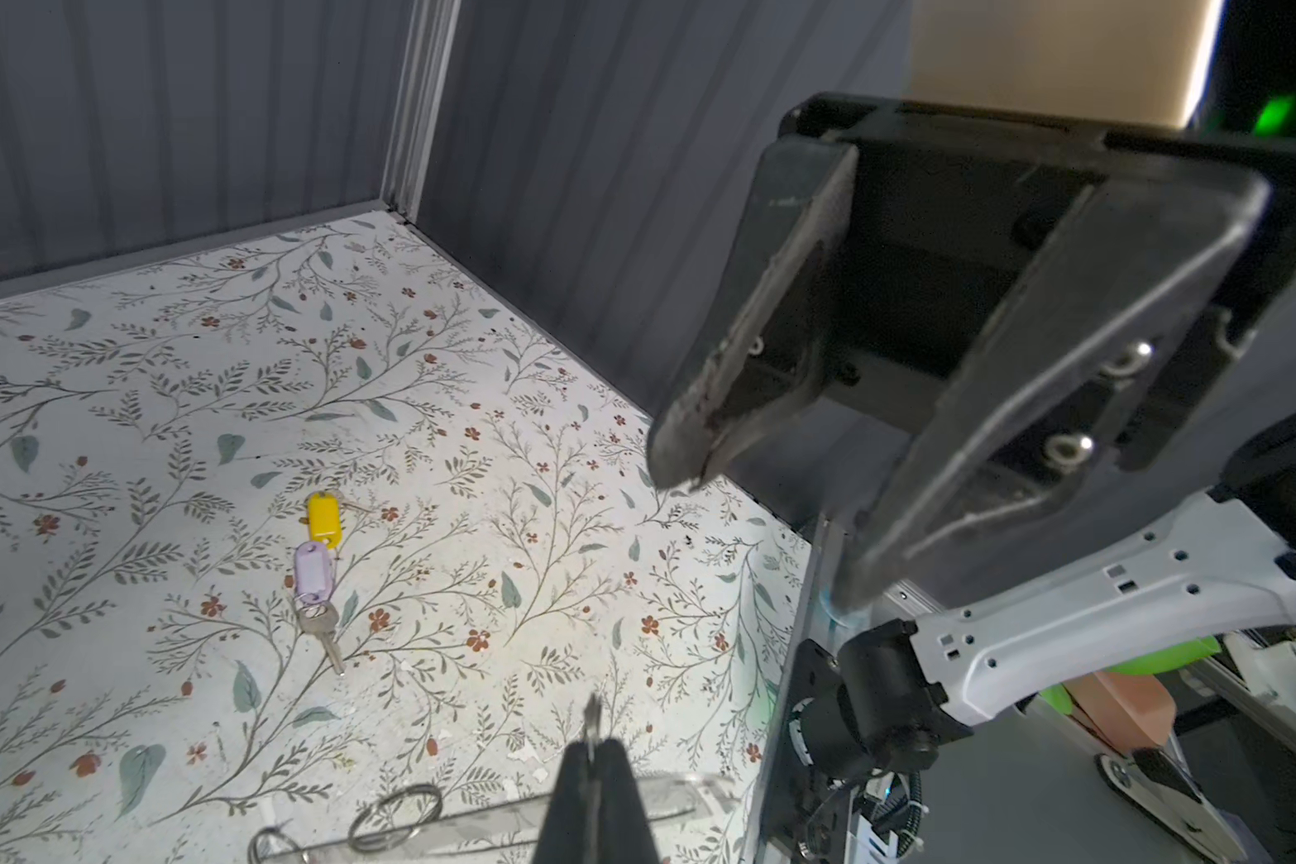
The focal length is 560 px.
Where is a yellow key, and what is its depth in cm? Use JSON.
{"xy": [322, 507], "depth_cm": 44.6}
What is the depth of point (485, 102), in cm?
70.5
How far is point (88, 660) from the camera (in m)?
0.327
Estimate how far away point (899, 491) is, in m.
0.090
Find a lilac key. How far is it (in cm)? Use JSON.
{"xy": [312, 559], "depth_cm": 41.7}
